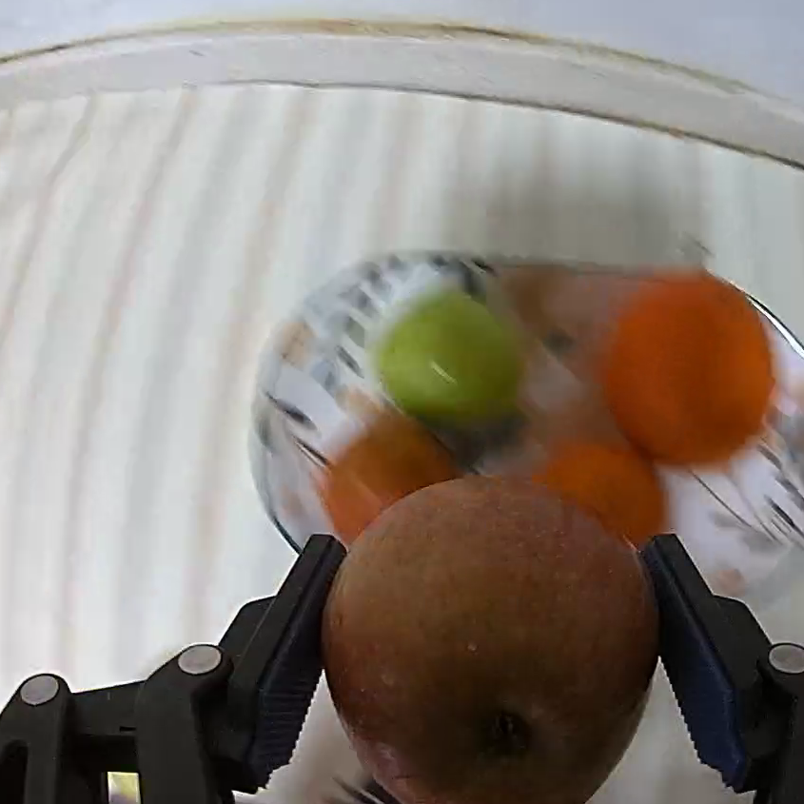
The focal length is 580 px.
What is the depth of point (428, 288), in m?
0.26
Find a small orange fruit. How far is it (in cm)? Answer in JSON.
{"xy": [689, 351], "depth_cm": 21.0}
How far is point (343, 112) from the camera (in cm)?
30.7
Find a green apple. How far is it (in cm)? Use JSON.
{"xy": [451, 364], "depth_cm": 22.0}
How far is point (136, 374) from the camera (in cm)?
25.9
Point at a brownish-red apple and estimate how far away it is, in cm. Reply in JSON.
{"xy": [488, 626], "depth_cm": 7.2}
